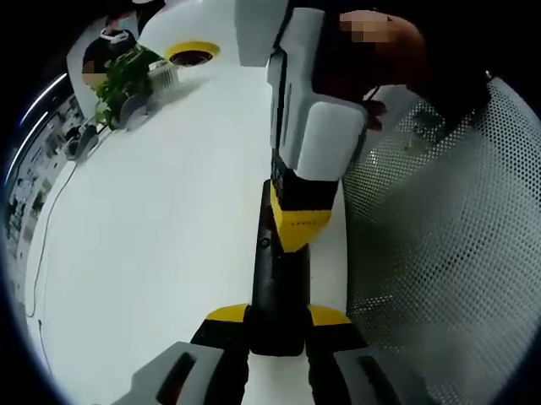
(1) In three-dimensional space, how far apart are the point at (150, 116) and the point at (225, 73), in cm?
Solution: 32.6 centimeters
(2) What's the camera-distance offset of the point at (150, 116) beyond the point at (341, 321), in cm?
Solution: 24.4 centimeters
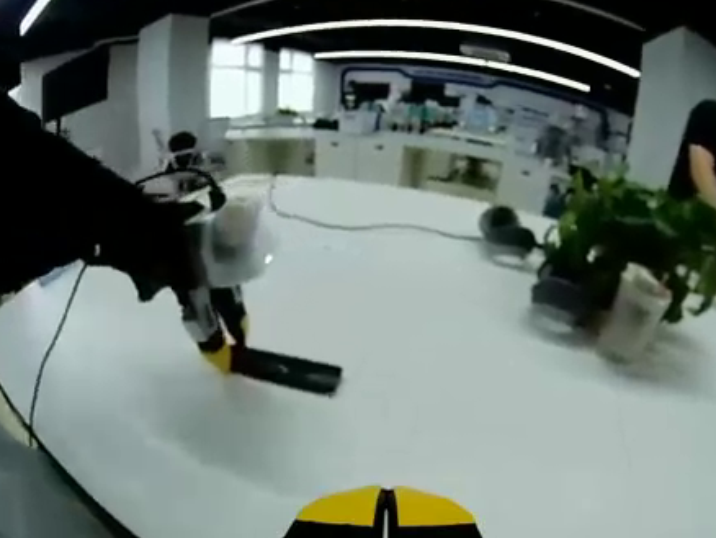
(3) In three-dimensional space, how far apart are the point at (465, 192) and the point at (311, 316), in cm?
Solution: 391.4 centimeters
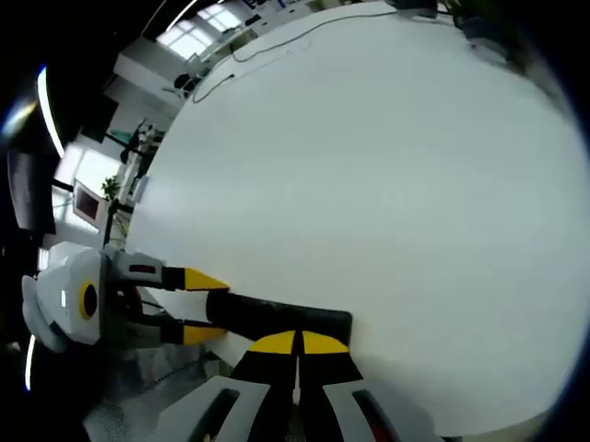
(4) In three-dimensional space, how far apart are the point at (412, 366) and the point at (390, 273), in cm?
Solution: 6.9 centimeters
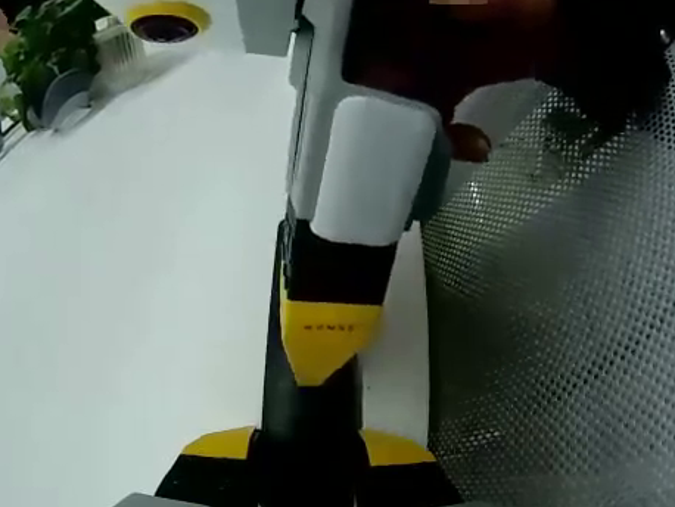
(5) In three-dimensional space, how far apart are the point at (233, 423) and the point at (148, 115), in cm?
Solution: 35.2 centimeters
